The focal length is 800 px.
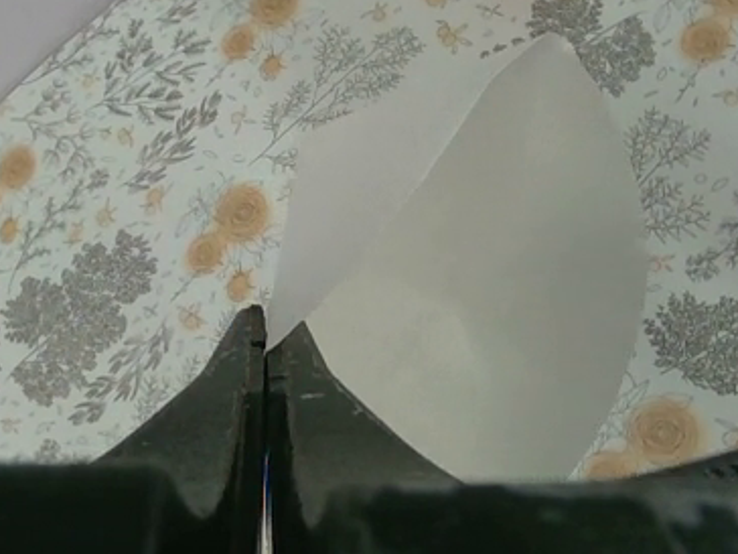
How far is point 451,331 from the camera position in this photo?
0.156m

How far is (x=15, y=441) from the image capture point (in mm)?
598

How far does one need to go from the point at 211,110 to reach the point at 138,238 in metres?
0.115

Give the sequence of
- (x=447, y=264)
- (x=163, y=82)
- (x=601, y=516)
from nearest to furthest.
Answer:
(x=601, y=516) → (x=447, y=264) → (x=163, y=82)

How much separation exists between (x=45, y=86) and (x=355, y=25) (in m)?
0.279

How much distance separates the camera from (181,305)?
1.918 ft

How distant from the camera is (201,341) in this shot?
57.5cm

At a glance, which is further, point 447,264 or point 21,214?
point 21,214

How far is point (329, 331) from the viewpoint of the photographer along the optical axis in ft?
0.487

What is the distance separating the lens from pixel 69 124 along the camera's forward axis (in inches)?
25.24

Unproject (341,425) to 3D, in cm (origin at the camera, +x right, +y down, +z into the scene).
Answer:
(-0.3, 1.7, 9.2)

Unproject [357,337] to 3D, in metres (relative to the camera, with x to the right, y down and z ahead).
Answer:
(-0.002, 0.011, 0.150)

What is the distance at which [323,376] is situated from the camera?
10.9 centimetres

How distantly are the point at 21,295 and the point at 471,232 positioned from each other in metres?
0.554

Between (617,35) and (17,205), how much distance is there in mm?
483

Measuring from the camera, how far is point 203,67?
619 millimetres

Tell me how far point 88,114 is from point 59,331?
0.598 feet

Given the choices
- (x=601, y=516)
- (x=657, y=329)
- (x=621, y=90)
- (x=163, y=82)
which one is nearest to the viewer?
(x=601, y=516)

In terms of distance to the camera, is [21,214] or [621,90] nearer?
[621,90]

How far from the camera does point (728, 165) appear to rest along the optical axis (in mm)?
512

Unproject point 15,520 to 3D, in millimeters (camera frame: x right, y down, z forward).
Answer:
(-14, 10, 31)

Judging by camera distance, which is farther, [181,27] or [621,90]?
[181,27]

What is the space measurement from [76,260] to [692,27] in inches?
18.73
